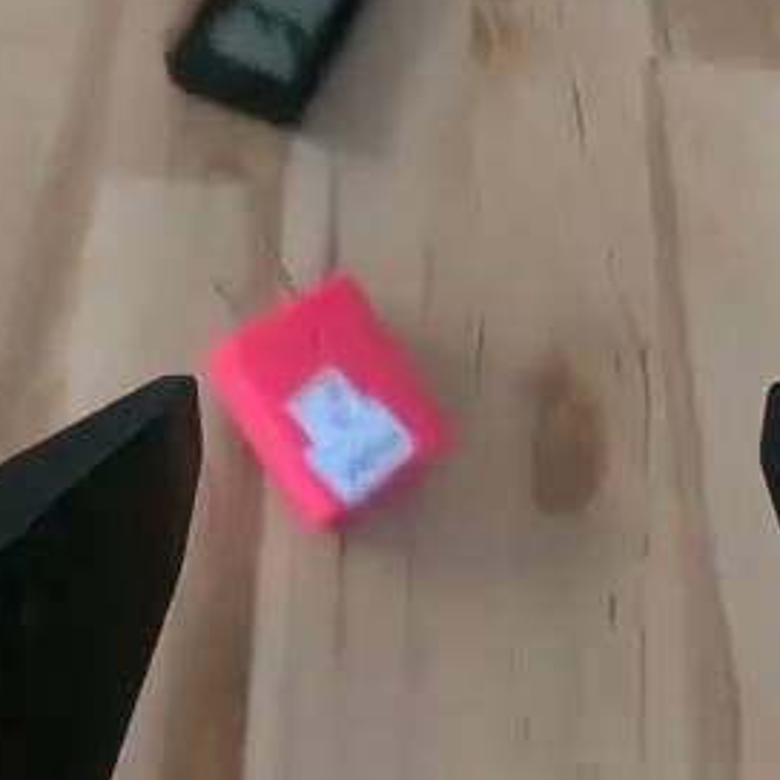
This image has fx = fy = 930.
Measure the width of the pink cube from the image. (in inches) Return JSON.
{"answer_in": 1.3}
Compute the depth of the pink cube in camera coordinates. (in inches) Return JSON.
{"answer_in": 6.7}
